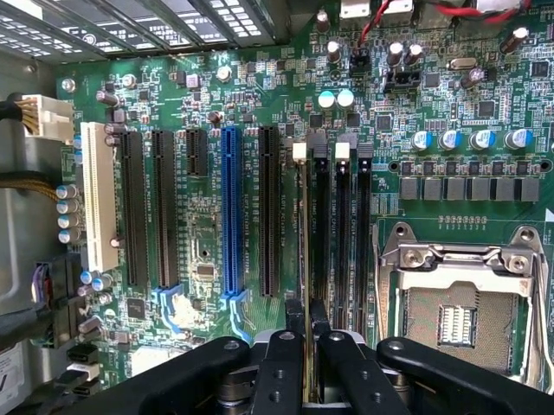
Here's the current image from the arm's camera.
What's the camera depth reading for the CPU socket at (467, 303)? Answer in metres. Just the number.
0.166
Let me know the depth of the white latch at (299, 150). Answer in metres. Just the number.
0.167
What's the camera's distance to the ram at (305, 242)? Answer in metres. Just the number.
0.178
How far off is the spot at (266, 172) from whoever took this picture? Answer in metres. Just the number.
0.177
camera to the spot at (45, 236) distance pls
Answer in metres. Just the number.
0.209
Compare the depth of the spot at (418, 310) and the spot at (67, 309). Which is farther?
spot at (67, 309)
